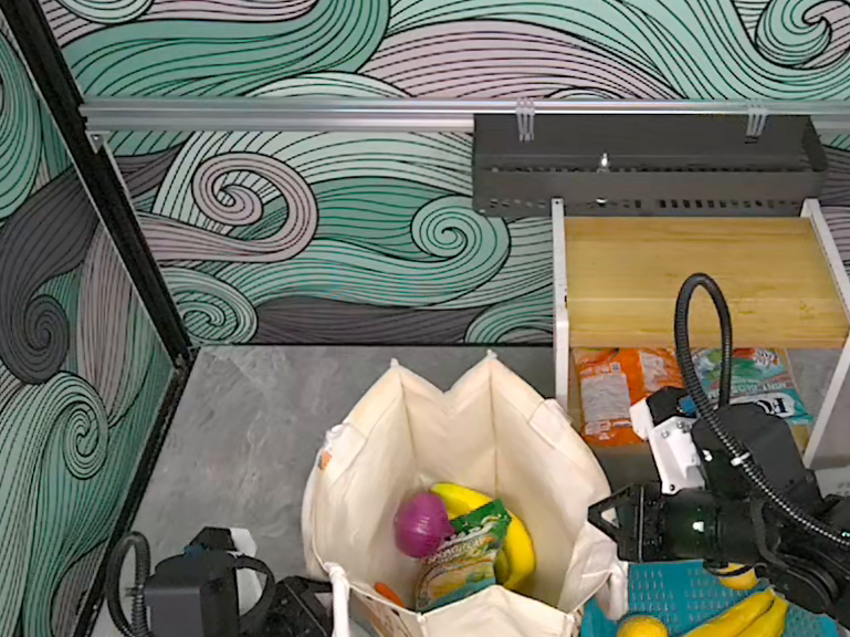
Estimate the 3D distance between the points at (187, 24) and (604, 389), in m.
0.622
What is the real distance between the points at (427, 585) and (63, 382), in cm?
51.6
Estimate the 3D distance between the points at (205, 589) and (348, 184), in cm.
65.6
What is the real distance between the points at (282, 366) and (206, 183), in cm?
28.6
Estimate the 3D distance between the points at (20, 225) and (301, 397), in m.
0.414
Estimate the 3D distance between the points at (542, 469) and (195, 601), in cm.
35.6
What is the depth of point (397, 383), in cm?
81.1
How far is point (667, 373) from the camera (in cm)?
94.5
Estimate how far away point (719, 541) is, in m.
0.618
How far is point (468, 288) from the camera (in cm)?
119.8
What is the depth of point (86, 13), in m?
0.888
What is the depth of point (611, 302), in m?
0.810
